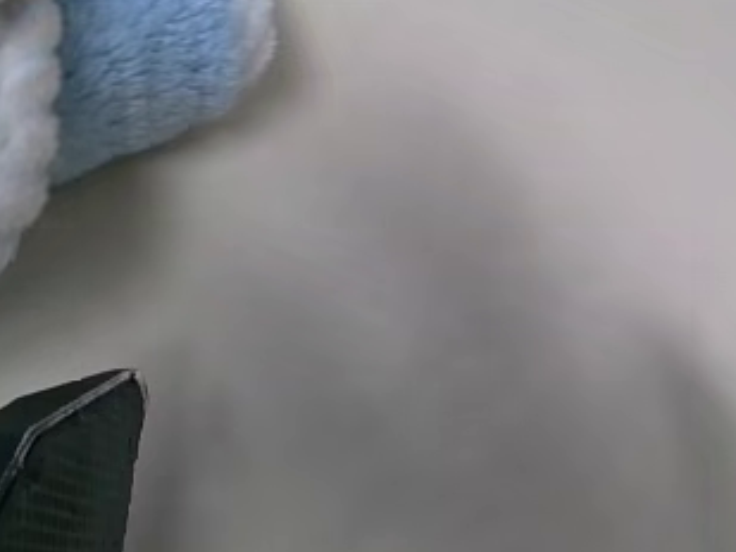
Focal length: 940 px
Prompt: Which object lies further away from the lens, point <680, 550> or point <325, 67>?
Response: point <325, 67>

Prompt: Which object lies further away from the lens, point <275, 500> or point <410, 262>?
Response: point <410, 262>

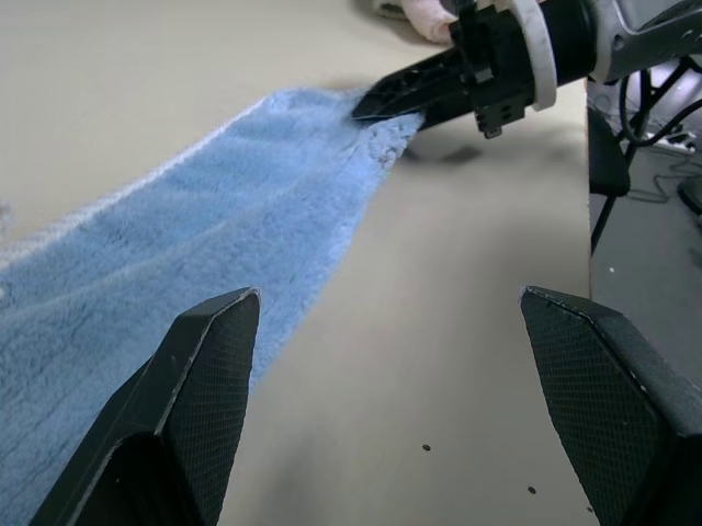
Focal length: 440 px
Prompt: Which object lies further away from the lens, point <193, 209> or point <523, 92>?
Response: point <523, 92>

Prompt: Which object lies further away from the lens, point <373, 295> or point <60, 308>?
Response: point <373, 295>

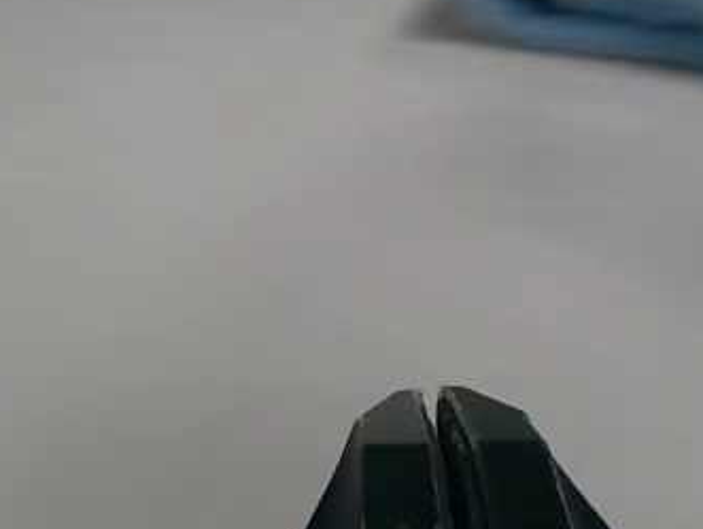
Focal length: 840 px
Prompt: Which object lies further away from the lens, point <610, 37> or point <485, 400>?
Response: point <610, 37>

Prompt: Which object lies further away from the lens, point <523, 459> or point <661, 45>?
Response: point <661, 45>

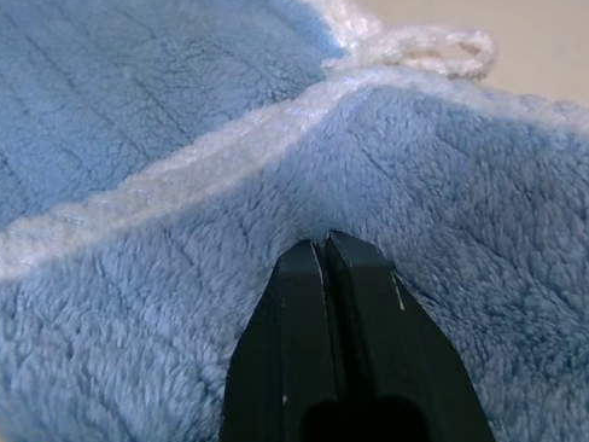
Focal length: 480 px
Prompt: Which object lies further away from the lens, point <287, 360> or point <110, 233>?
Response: point <110, 233>

